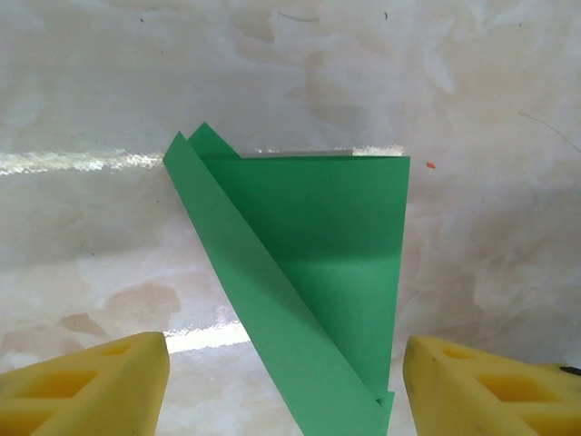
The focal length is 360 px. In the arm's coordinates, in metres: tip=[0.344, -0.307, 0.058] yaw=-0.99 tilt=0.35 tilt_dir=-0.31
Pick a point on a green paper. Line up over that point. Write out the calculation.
Green paper: at (300, 233)
Going straight down, the gripper lands at: (256, 285)
Error right in the image ≈ 0.011 m
Error up in the image ≈ 0.025 m
Image right, in the arm's axes = (cos(yaw), sin(yaw)) = (cos(-0.99), sin(-0.99)) = (0.549, -0.836)
Image up, in the arm's axes = (-sin(yaw), cos(yaw)) = (0.836, 0.549)
Move = error right · image right + error up · image up = 0.011 · (0.549, -0.836) + 0.025 · (0.836, 0.549) = (0.027, 0.005) m
Target = tip + move = (0.344, -0.307) + (0.027, 0.005) = (0.371, -0.302) m
Distance to move = √(0.027² + 0.005²) = 0.027 m
Already lined up (within 0.02 m)? 0.027 ≥ 0.02, so no
